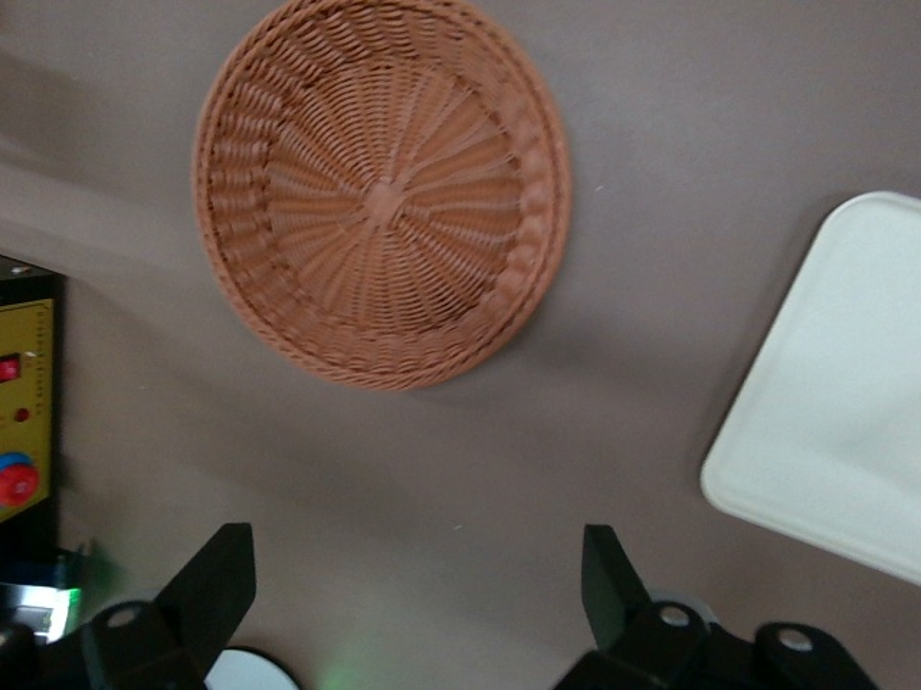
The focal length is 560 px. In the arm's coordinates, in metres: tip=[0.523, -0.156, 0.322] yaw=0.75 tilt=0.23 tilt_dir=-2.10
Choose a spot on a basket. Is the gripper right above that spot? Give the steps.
Basket: at (382, 173)
Spot straight below the gripper: (530, 328)
Error right in the picture ~ -0.120 m
Error up in the picture ~ 0.127 m
Picture right, in the arm's axes = (cos(yaw), sin(yaw)) = (cos(0.75), sin(0.75)) = (0.732, 0.682)
Picture up, in the arm's axes = (-sin(yaw), cos(yaw)) = (-0.682, 0.732)
Move = error right * picture right + error up * picture up = -0.120 * (0.732, 0.682) + 0.127 * (-0.682, 0.732) = (-0.174, 0.011) m
Target = tip + move = (0.523, -0.156) + (-0.174, 0.011) = (0.349, -0.145) m
Length of the move = sqrt((-0.174)**2 + 0.011**2) = 0.174 m
Lined up (within 0.02 m)? 0.174 >= 0.02, so no
